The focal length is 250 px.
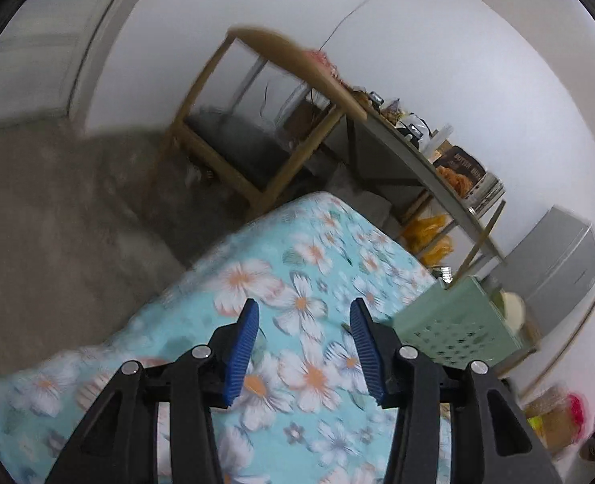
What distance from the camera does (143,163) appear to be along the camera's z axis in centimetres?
94.6

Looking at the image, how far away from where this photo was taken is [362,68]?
5.447 feet

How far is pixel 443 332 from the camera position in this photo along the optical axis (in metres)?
0.243

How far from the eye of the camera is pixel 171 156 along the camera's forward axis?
43.97 inches

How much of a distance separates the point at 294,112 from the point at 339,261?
1373 millimetres

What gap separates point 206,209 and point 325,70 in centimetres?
80.4

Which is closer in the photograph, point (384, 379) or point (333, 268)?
point (384, 379)

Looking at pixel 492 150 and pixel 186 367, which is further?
pixel 492 150

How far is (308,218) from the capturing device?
36.7 centimetres

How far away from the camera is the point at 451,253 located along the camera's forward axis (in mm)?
1874

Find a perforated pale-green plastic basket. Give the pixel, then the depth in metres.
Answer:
[458, 325], 0.232 metres

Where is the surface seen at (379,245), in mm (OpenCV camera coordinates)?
(165, 7, 481)

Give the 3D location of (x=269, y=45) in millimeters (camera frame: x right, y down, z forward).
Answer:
(-57, -385, 369)

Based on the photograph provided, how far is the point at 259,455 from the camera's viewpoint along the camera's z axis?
0.346ft

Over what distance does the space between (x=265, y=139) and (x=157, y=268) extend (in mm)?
561

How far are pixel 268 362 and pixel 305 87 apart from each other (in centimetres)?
144.6

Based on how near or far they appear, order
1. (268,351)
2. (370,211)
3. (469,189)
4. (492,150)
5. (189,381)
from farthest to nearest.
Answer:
(492,150), (370,211), (469,189), (268,351), (189,381)

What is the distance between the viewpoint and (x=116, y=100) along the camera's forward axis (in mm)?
816
